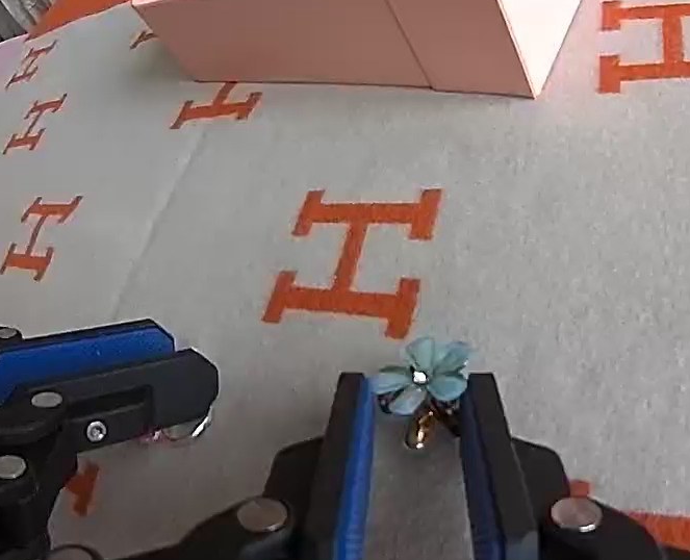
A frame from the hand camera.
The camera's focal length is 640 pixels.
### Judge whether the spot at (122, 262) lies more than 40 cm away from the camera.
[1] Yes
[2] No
2

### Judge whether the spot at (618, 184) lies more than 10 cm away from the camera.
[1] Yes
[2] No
1

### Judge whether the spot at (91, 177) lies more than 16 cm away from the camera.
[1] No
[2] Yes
2

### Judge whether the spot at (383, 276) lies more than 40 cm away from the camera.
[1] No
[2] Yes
1

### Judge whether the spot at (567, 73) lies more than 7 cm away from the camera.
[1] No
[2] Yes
2

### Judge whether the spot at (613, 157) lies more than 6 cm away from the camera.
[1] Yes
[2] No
1

